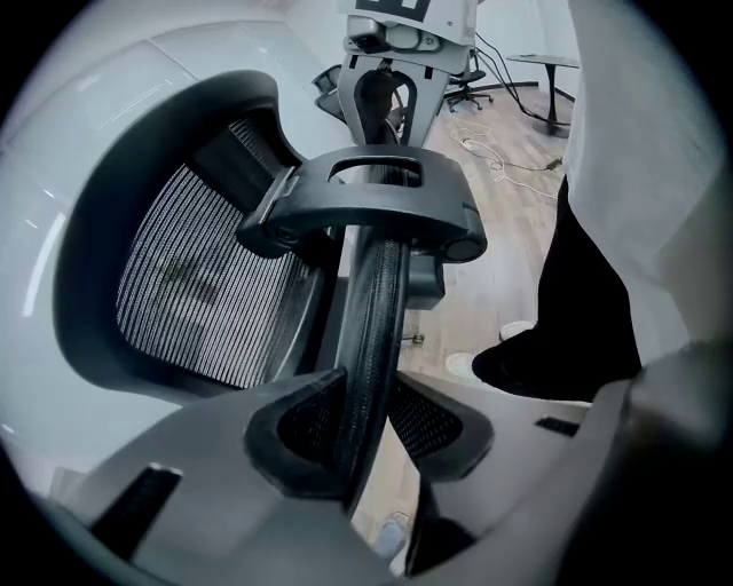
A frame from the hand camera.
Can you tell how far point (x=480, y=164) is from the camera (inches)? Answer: approximately 38.8 in
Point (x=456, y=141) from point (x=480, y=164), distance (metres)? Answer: approximately 0.440 m
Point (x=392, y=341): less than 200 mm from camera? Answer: yes
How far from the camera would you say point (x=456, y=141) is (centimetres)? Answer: approximately 116.3 cm
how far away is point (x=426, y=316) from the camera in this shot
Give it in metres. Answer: approximately 0.857 m
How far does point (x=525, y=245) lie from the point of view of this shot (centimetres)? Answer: approximately 71.3 cm
